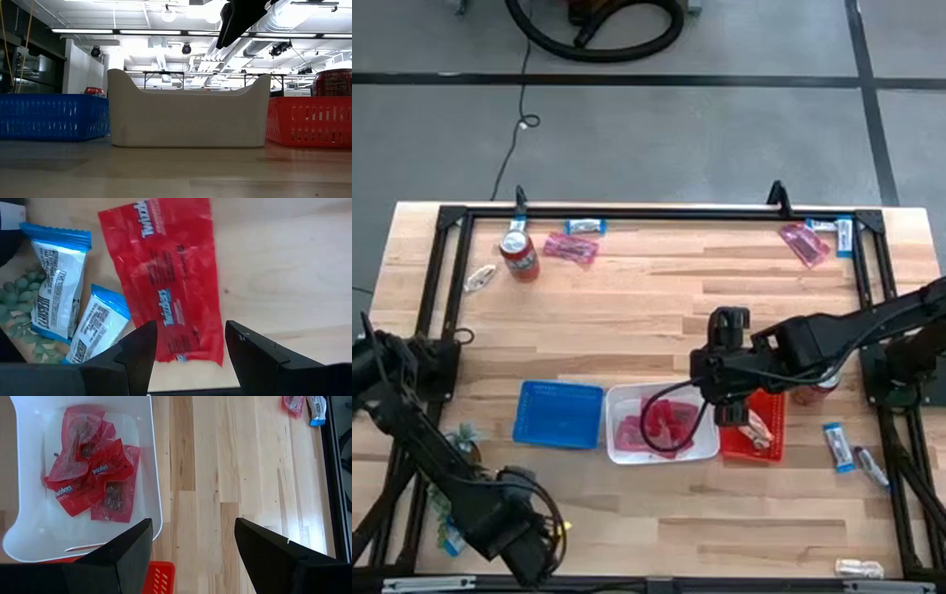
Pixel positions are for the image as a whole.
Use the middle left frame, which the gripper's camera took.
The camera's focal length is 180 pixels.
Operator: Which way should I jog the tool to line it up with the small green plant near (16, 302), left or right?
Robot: Left
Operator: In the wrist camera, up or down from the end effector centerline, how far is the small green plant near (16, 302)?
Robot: 1.6 cm up
